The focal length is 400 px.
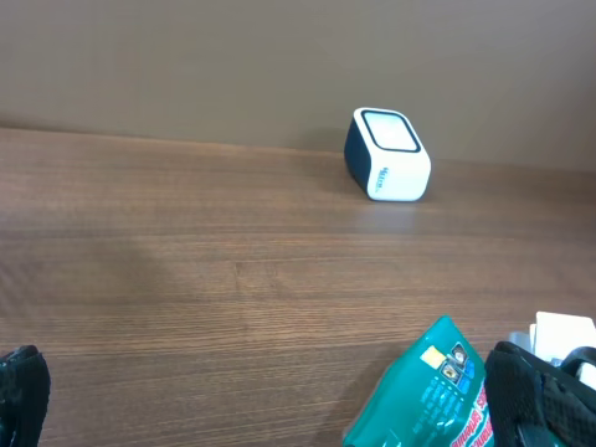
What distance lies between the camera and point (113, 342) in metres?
0.28

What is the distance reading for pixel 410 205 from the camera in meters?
0.55

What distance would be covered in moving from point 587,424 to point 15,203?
463 millimetres

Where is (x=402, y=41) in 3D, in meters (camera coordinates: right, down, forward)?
(0.150, -0.262, 0.586)

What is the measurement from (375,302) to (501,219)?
294 millimetres

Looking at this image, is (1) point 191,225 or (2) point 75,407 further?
(1) point 191,225

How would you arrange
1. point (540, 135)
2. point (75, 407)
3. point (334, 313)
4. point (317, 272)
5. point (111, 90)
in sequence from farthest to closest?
point (540, 135) > point (111, 90) > point (317, 272) > point (334, 313) > point (75, 407)

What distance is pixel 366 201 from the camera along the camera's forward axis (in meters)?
0.53

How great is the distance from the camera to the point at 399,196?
0.54 m

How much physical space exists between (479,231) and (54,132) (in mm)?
579

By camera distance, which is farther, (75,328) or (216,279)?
(216,279)

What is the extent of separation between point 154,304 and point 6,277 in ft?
0.39

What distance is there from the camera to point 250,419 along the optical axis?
25.3 centimetres

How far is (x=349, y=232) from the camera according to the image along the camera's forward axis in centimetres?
46.1

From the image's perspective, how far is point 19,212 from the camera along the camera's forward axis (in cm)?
37.5

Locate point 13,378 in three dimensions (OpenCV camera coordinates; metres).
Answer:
(-0.055, 0.030, 0.074)

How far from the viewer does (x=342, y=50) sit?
57.3 cm

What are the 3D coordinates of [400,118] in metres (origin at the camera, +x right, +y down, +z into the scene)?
(0.145, -0.150, 0.583)

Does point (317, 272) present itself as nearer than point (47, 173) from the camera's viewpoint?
Yes

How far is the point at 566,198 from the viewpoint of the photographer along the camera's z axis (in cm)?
67.6

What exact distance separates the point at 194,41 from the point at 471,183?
466 millimetres

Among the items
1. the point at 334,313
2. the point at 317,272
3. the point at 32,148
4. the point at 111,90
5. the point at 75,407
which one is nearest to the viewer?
the point at 75,407

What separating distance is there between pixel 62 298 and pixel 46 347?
0.153 feet
